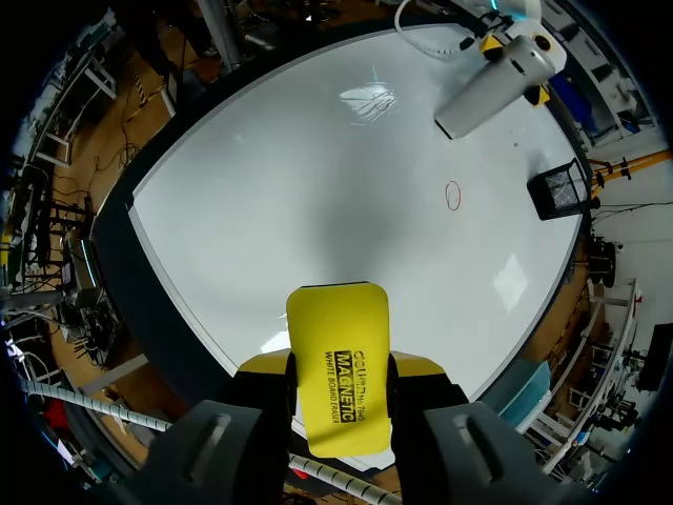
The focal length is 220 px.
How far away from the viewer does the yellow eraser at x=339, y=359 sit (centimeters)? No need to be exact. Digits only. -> 10
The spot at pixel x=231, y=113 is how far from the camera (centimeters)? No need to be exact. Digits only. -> 23
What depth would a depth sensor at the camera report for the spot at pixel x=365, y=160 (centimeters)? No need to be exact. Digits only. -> 24
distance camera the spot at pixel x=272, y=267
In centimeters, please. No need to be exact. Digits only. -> 23
